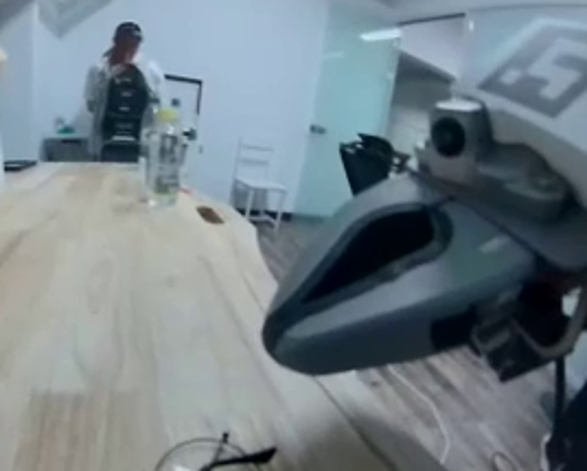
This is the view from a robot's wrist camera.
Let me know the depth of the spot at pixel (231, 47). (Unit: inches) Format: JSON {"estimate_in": 124.5}
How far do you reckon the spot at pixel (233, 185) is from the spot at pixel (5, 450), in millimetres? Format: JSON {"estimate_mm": 3558}
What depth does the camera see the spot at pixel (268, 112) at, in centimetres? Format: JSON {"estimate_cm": 351.4}
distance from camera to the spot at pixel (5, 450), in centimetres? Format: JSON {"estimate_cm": 9.3}
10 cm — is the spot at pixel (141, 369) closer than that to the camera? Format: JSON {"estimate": false}
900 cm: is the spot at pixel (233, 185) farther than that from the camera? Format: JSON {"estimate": false}
